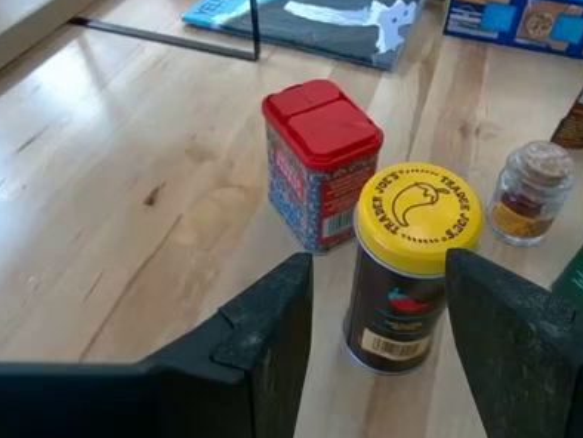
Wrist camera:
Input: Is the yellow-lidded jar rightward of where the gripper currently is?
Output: yes
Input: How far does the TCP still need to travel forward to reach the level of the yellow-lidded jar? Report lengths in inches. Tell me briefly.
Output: Roughly 2.2 inches ahead of the tips.
